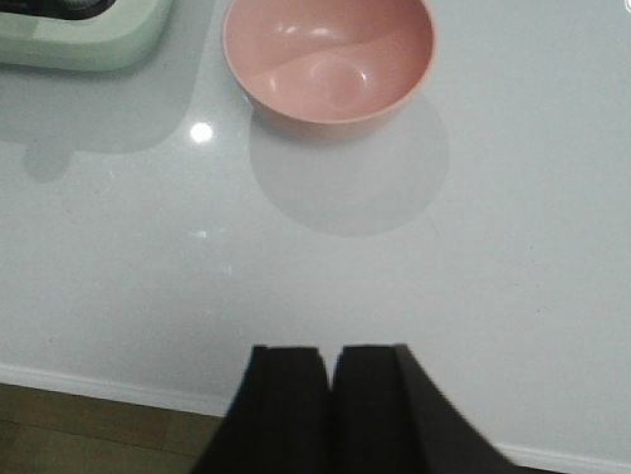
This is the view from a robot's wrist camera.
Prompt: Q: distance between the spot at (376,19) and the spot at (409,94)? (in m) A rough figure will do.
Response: It's about 0.10 m.

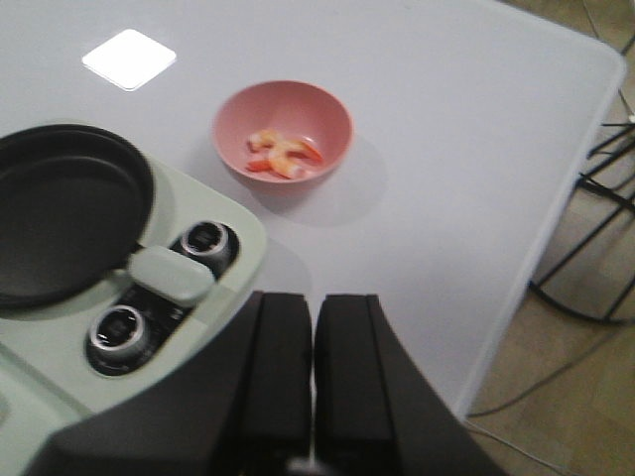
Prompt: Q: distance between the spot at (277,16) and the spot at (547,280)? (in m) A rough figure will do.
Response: It's about 1.02 m.

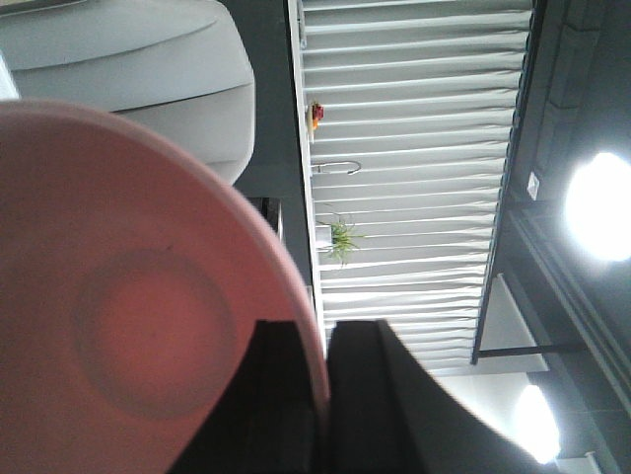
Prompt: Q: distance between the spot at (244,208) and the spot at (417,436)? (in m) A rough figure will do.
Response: It's about 0.06 m.

